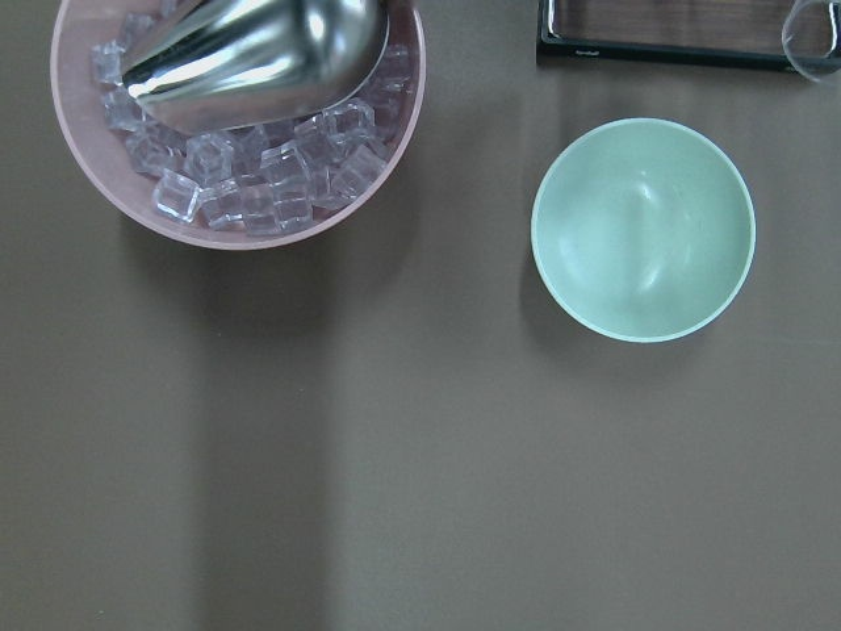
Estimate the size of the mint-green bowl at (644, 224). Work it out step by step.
True size ~ 13.6 cm
Edge pixels: (643, 118), (643, 341)
Apparent size = 341 - 118 = 223 px
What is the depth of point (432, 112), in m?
0.424
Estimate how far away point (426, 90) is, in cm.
42.4
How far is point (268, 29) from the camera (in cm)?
30.7
